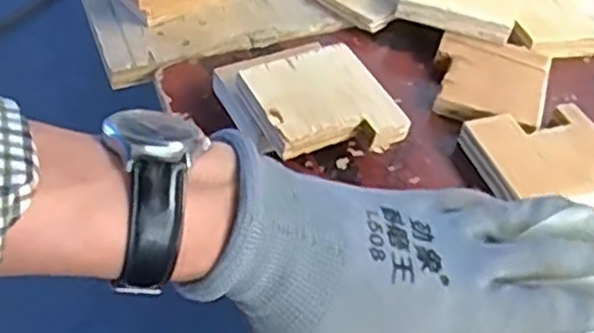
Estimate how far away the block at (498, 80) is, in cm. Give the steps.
Opposite edges: (435, 66), (548, 83)
Real size ~ 8.9 cm
Size in pixels = sqrt((548 - 435)**2 + (83 - 66)**2) = 114 px
Focal length ~ 710 px
Distance = focal length * real size / size in pixels = 710 * 8.9 / 114 = 55.4 cm
